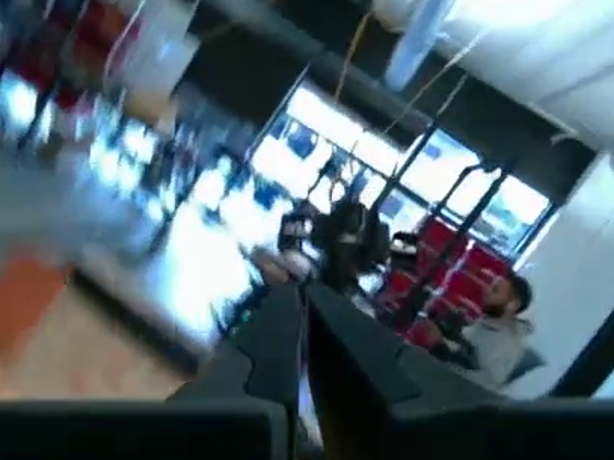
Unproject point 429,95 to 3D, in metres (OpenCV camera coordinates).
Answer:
(0.997, -1.110, 4.120)

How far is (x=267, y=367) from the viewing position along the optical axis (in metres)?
0.067

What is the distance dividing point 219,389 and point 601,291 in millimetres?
4360

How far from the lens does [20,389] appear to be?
1.771ft

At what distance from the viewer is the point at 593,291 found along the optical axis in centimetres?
381.9

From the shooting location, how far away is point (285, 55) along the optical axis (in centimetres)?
387.2

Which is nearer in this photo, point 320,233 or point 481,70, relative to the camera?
point 320,233

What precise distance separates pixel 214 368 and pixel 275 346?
1.1 centimetres

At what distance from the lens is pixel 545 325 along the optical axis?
378.1cm

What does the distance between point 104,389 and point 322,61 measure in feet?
12.044

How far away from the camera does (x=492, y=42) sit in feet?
12.362

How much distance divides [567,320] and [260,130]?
2716mm

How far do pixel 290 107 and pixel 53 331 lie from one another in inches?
133.66

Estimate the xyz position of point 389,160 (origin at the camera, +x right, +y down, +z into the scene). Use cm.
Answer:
(65.8, -56.1, 401.3)

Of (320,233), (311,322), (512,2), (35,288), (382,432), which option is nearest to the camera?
(382,432)

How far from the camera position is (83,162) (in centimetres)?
368.2

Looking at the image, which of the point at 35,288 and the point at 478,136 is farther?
the point at 478,136

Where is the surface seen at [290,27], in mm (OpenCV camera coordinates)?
(-139, -1609, 3863)

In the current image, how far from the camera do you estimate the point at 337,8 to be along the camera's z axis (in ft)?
12.886

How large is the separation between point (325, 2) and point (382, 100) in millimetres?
907

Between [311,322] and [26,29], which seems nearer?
[311,322]

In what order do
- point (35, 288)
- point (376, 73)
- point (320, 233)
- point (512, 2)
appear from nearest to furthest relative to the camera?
point (35, 288) → point (320, 233) → point (512, 2) → point (376, 73)

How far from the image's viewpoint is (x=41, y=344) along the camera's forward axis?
0.644m
